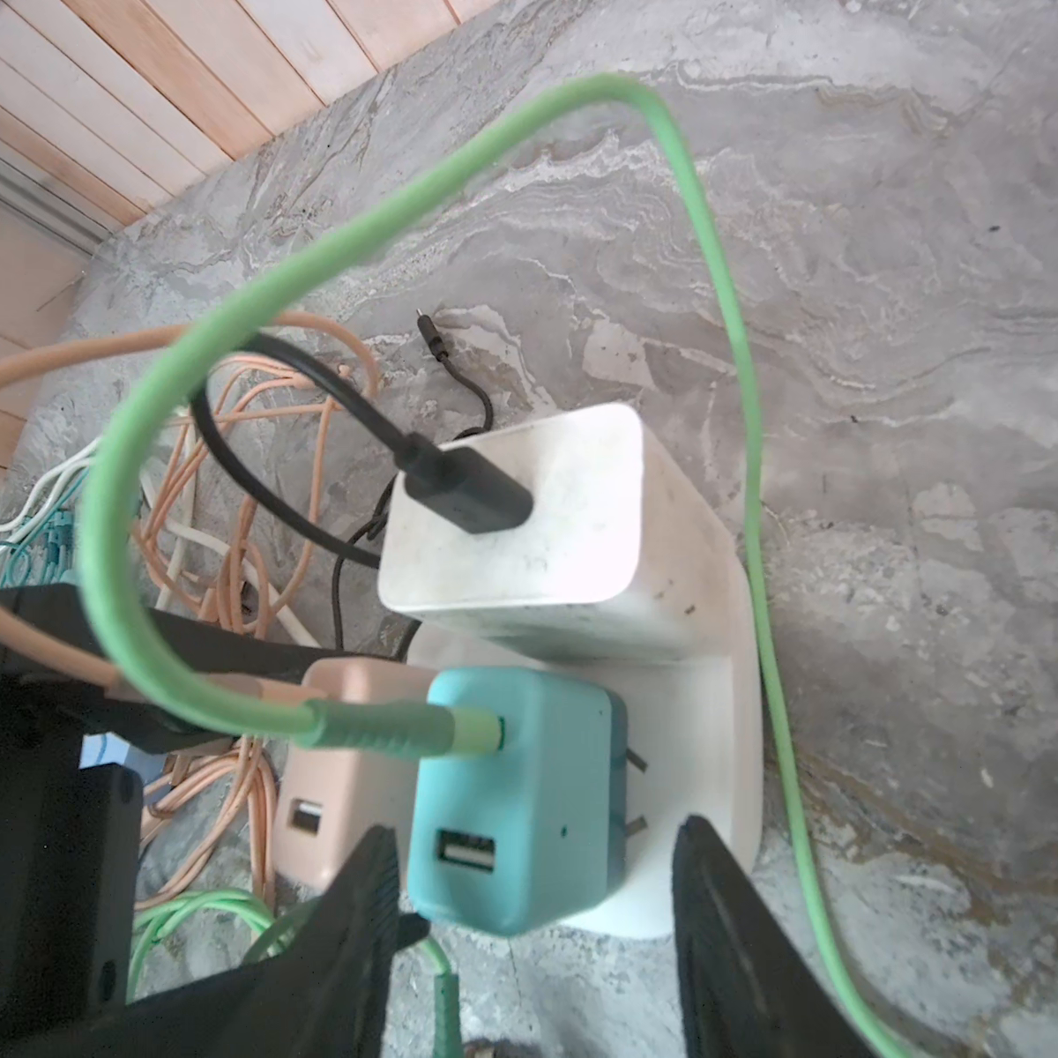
> For grasp planning: is the width of the teal charger at (517, 846) more than 2 cm? (Y/N)
Y.
> To place the teal charger at (517, 846) at the white adapter at (605, 592), would a person move it down or up in the picture?
Up.
